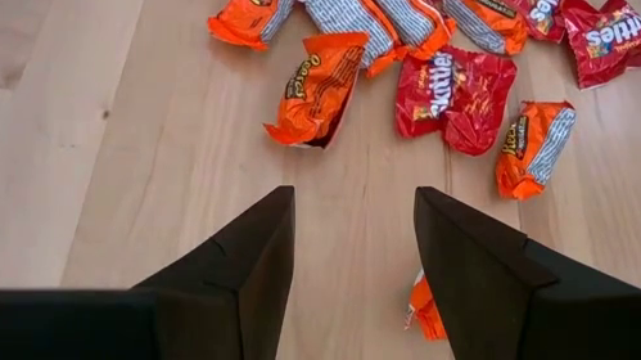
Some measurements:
From the camera's view, is it false that the red packet seen at (610, 39) is to the left of the gripper?
1. no 2. yes
Answer: 2
Nudging the red packet seen at (610, 39) sideways with fingers on its right side in the camera's view: toward the gripper or away from the gripper?
1. away from the gripper 2. toward the gripper
Answer: 2
